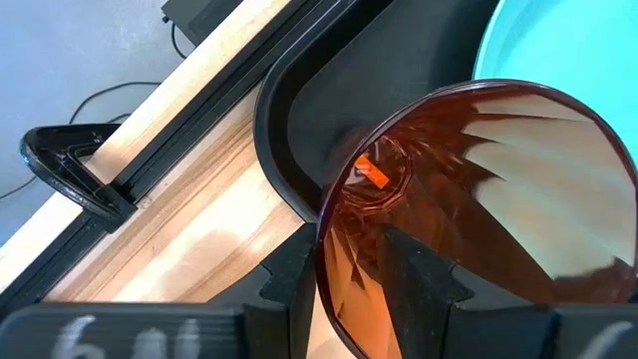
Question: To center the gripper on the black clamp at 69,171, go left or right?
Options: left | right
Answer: left

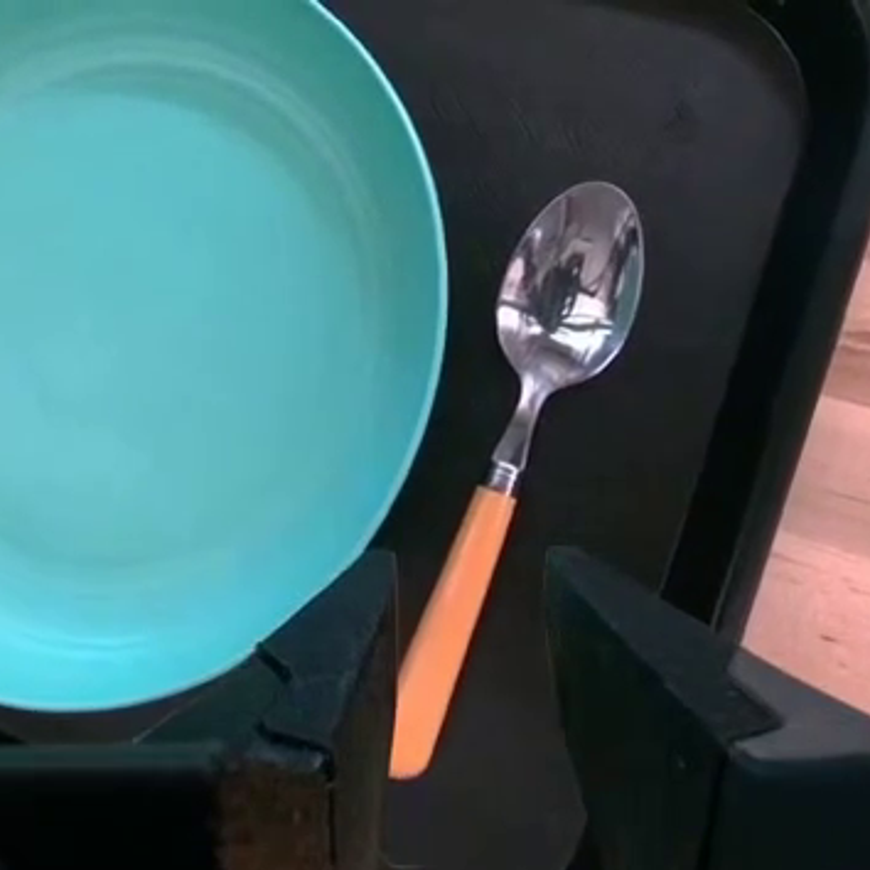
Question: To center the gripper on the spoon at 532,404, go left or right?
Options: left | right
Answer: right

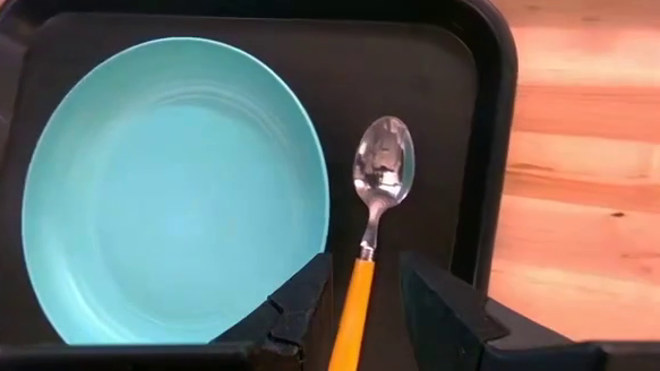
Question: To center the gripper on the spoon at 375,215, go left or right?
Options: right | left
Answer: right

